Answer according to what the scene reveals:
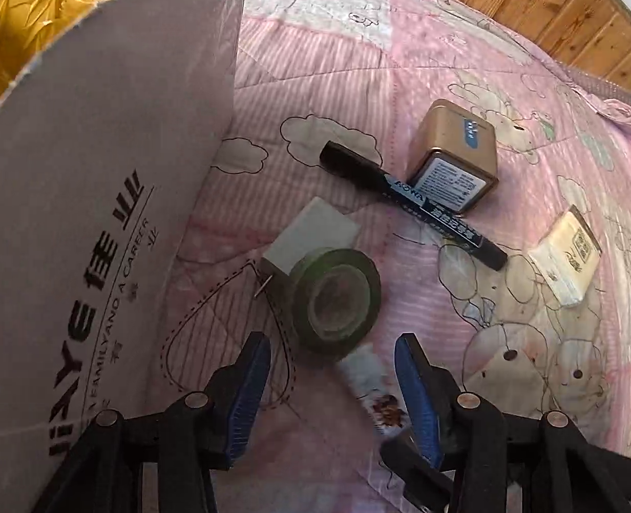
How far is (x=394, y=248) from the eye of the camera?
0.17m

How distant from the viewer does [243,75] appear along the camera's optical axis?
0.660 feet

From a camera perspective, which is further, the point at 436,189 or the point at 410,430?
the point at 436,189

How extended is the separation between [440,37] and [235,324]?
0.39 meters

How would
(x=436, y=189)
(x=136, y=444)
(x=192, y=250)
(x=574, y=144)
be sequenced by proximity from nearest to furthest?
(x=136, y=444) → (x=192, y=250) → (x=436, y=189) → (x=574, y=144)

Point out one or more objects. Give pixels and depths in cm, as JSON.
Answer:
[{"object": "grey block", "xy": [317, 231], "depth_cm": 14.7}, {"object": "gold tin", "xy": [455, 157], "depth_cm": 15.1}, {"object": "black marker", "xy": [414, 205], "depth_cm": 17.5}, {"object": "cardboard box", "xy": [76, 218], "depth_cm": 5.5}, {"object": "cream packet", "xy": [570, 259], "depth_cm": 17.3}]

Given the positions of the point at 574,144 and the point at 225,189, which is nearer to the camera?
the point at 225,189

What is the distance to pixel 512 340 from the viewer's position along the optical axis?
0.548ft

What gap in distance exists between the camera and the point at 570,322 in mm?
183

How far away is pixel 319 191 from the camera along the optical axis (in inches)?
6.93

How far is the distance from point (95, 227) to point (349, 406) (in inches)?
5.06

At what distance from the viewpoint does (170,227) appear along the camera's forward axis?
12.5cm

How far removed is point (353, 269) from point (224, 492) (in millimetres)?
122

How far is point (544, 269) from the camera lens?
18.7 centimetres

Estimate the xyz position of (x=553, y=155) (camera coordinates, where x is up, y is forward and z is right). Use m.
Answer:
(0.112, 0.258, 0.258)

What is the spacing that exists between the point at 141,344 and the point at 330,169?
13.9cm

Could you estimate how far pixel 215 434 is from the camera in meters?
0.07

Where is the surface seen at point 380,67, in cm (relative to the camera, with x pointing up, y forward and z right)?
(16.5, 23.5, 5.5)
